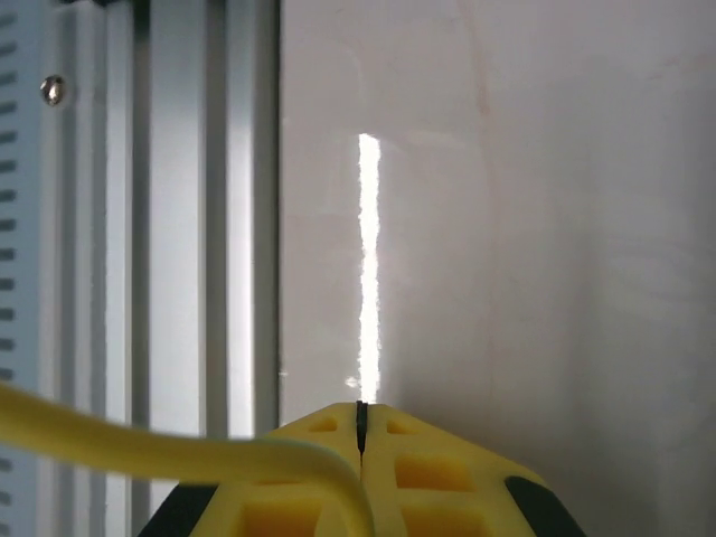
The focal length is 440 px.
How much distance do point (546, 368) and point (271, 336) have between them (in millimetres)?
70

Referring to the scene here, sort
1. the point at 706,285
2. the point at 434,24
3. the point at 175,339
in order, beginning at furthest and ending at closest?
the point at 175,339, the point at 434,24, the point at 706,285

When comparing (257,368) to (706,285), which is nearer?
(706,285)

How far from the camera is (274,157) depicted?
12.4 cm

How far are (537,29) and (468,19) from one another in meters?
0.016

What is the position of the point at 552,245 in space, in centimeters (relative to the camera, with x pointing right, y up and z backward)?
(4.3, 0.5, -9.6)

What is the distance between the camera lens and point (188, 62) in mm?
133

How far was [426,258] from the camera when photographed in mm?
106

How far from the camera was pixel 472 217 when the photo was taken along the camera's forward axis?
0.102 meters

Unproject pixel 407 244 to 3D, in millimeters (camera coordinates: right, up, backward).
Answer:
(13, 6, -107)

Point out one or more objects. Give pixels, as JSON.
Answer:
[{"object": "yellow cable", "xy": [169, 449]}]

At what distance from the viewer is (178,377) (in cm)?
12.9

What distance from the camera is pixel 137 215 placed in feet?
0.460

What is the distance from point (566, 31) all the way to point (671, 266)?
55 mm

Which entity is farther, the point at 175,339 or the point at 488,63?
the point at 175,339

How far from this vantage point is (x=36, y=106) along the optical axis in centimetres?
15.5

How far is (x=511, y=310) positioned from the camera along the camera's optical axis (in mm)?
98

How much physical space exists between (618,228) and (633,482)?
0.172 feet
